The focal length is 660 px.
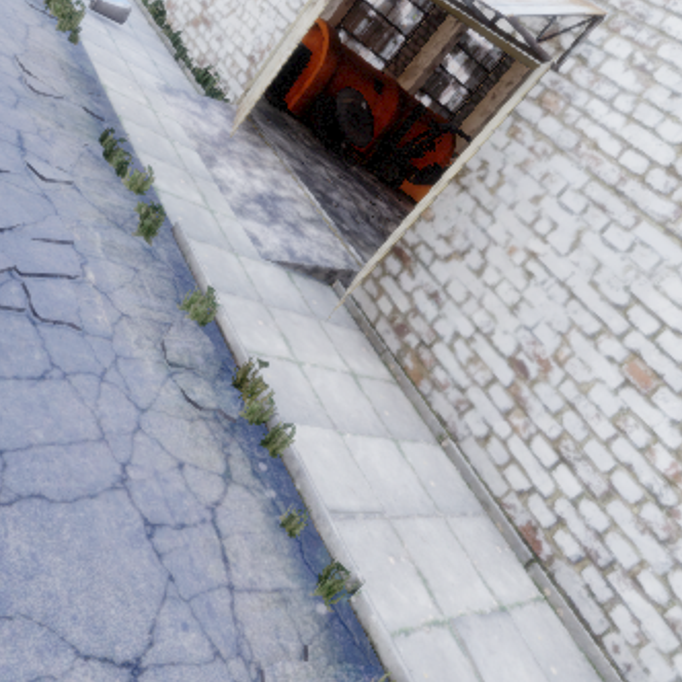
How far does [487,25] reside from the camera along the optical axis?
957 centimetres

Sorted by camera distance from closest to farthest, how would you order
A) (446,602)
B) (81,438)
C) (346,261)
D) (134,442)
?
1. (81,438)
2. (134,442)
3. (446,602)
4. (346,261)

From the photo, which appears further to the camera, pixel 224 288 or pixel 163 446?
pixel 224 288

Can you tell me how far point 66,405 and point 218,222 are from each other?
4.88 m

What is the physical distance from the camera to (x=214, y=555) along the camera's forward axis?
474 cm

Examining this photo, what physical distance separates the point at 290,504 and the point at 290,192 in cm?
700

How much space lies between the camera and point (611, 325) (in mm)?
8007

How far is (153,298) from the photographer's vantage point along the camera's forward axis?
6.52 metres

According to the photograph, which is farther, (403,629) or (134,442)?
(403,629)

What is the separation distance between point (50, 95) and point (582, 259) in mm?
7319

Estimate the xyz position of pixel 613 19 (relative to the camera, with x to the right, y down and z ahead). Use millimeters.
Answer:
(3594, -4297, 8481)

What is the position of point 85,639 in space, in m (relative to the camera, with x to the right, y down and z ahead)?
(-1.39, 1.57, 3.68)

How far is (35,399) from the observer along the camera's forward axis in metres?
4.57

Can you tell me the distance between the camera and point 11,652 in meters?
3.37

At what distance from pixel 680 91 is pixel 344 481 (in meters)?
6.07

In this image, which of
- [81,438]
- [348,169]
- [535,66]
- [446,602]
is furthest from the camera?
[348,169]

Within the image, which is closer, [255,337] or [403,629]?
[403,629]

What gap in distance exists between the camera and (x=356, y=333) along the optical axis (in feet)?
31.2

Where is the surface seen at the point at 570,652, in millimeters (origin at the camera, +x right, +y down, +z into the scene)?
(2209, 2976, 7120)

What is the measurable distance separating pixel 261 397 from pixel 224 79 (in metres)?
10.1

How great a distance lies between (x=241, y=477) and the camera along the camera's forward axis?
5.52 meters

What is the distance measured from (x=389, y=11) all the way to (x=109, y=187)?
41638 millimetres

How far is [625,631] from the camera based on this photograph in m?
7.54
